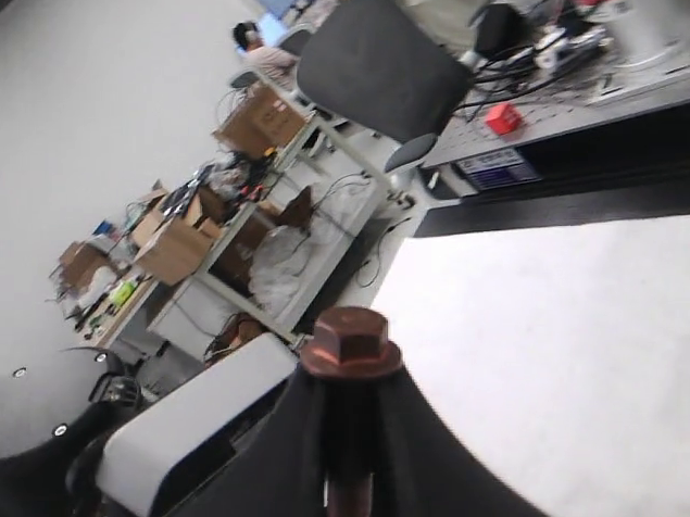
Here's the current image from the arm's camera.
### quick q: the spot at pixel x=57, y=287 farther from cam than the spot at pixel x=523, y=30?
Yes.

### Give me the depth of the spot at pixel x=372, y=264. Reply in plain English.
Relative to the camera, the spot at pixel x=372, y=264 sits at a depth of 2.67m.

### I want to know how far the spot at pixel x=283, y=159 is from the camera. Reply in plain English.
In this image, the depth of the spot at pixel x=283, y=159 is roughly 2.52m.

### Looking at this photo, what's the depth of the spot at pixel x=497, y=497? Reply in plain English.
In camera coordinates, the spot at pixel x=497, y=497 has a depth of 0.07m.

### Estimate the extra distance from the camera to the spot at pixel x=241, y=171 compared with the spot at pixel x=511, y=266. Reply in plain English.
The offset in depth of the spot at pixel x=241, y=171 relative to the spot at pixel x=511, y=266 is 1.90m.

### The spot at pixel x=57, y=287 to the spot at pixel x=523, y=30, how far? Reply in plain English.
The real-world distance between the spot at pixel x=57, y=287 and the spot at pixel x=523, y=30 is approximately 3.63m.

